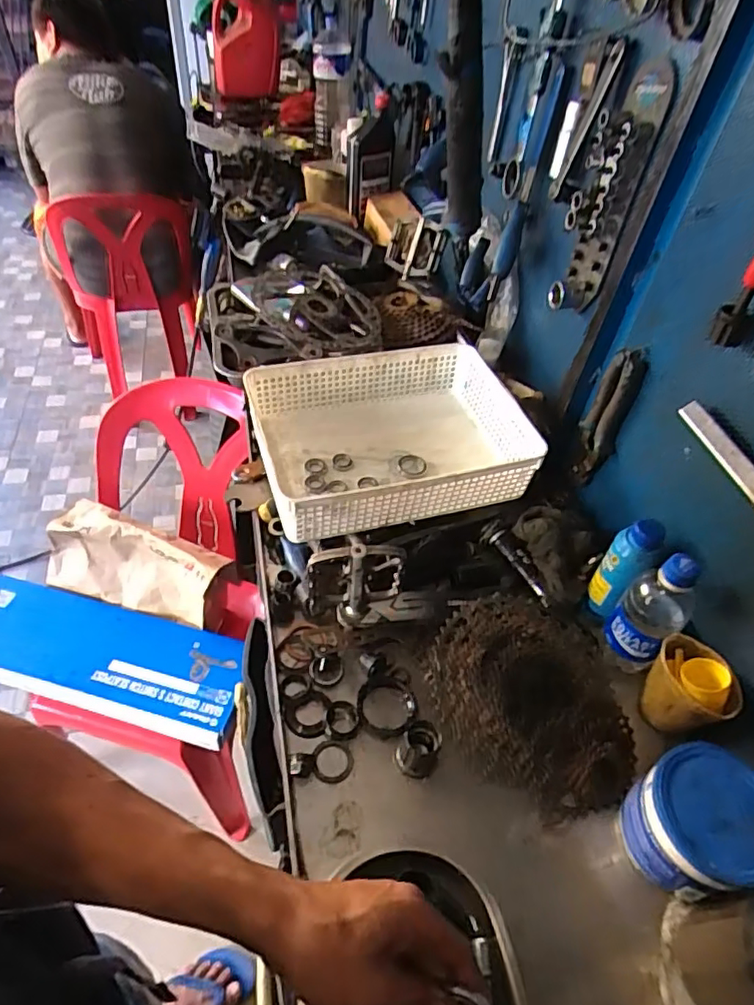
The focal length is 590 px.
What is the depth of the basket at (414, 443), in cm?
76.8
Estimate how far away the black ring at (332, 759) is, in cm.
55.5
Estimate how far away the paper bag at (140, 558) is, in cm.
105.3
